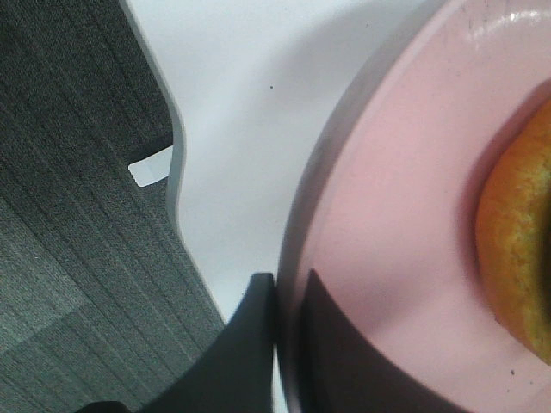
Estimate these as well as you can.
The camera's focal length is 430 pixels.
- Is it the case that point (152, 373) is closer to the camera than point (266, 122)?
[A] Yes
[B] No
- [B]
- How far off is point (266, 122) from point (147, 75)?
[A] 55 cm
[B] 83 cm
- [B]
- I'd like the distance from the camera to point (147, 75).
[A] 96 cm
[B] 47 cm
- [A]
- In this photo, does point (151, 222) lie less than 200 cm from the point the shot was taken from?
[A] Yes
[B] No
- [A]
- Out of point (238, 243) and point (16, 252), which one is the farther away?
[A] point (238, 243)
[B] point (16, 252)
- [B]
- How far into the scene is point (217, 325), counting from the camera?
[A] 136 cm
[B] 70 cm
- [A]
